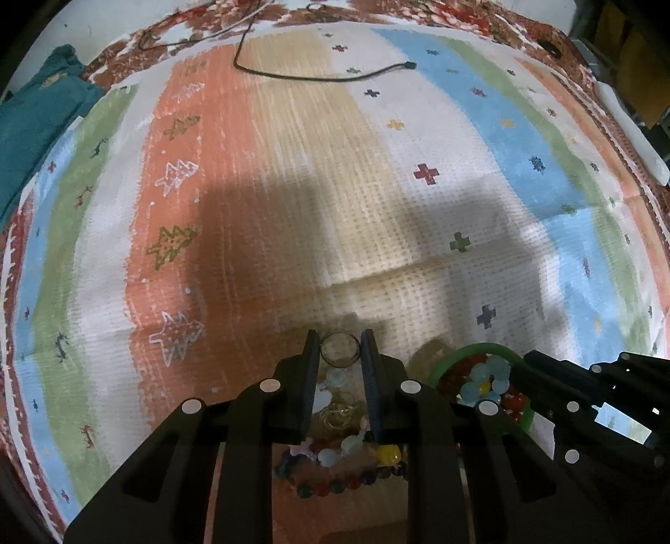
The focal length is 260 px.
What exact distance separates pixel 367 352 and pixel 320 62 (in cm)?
30.1

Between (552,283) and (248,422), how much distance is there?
0.696ft

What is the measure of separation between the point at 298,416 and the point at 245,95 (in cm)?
26.9

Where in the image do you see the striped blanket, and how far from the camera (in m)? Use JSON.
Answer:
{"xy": [418, 125], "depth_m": 0.190}

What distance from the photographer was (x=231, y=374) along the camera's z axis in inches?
5.03

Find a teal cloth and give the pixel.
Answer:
(33, 112)

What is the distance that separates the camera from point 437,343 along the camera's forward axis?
0.458ft

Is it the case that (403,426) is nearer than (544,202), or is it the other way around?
(403,426)

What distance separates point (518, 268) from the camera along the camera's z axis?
151mm

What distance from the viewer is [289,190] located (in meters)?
0.166

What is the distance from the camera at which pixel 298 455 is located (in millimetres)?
114

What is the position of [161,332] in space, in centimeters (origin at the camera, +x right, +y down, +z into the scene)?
(-11.1, 3.5, 13.0)

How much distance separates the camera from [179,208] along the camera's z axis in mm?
158

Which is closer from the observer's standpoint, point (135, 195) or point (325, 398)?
point (325, 398)

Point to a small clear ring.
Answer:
(340, 356)

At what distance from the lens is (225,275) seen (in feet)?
0.476

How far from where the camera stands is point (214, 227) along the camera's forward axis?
15.4 cm

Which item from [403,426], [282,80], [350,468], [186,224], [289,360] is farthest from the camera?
[282,80]

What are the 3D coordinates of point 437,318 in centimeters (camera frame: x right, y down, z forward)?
(5.8, 2.5, 14.3)

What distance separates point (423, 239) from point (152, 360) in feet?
0.626

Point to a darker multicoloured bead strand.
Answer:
[351,481]
